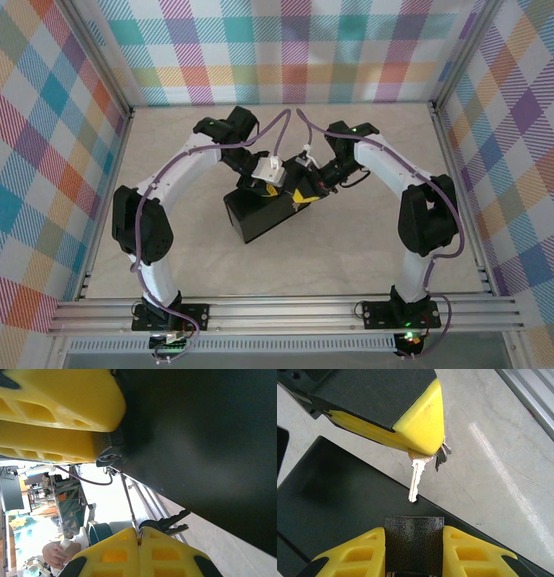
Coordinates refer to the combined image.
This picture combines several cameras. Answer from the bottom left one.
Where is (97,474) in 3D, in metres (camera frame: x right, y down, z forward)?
(-0.167, 0.006, 0.731)

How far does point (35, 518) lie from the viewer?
336.9cm

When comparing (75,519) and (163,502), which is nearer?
(163,502)

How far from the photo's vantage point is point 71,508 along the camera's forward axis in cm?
351.9

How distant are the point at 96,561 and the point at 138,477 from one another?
4.0 centimetres

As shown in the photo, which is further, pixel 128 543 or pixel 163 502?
pixel 163 502

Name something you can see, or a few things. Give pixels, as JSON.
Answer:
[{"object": "key", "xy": [152, 525]}]

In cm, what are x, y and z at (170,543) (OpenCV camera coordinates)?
(1.5, 3.0, 7.3)

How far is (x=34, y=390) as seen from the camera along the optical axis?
0.049 metres

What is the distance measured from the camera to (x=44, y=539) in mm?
3200

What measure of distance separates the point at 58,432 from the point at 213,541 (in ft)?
0.895

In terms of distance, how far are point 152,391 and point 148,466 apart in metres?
0.029

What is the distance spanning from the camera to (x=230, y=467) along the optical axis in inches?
1.66

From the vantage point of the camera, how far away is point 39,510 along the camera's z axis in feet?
11.181

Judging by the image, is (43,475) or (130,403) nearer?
(130,403)

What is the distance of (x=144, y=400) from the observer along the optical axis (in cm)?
6.5

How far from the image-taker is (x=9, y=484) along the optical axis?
92.4cm

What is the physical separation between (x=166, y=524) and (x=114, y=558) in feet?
0.139
